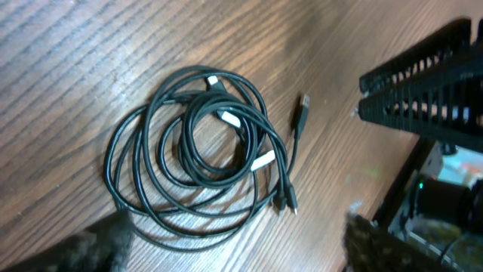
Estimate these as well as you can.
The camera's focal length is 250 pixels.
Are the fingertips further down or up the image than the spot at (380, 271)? Up
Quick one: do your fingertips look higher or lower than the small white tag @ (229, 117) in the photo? Lower
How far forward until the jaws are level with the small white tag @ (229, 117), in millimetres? Roughly 125 millimetres
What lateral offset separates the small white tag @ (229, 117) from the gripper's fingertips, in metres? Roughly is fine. 0.01 metres to the left
